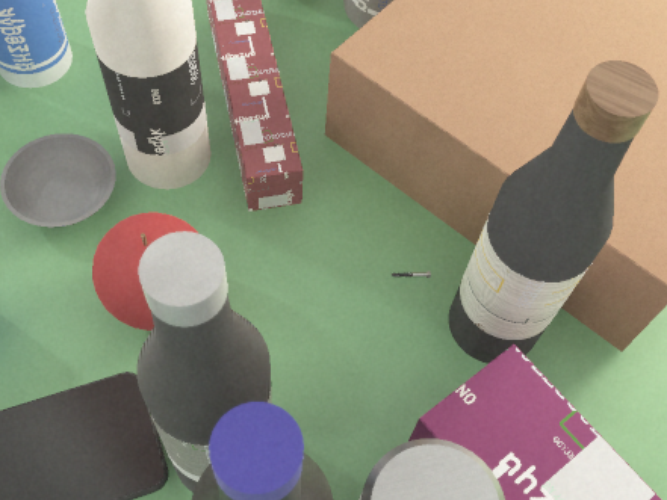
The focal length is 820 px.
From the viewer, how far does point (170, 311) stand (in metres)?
0.285

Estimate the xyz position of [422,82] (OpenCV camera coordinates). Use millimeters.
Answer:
(57, -106, 526)

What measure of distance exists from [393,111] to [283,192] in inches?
3.68

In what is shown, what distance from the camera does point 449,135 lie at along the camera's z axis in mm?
507

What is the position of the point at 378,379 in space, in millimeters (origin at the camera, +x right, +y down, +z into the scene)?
(29, 82, 516)

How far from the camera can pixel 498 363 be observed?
44.8 centimetres

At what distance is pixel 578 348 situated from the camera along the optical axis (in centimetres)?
53.5

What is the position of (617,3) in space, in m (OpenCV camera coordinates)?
(0.195, -0.169, 0.570)

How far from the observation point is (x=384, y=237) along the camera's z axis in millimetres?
568

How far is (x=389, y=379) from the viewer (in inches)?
20.33

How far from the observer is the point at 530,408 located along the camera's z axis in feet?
1.432

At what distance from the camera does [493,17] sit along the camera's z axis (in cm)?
55.7

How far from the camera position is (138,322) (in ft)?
1.599
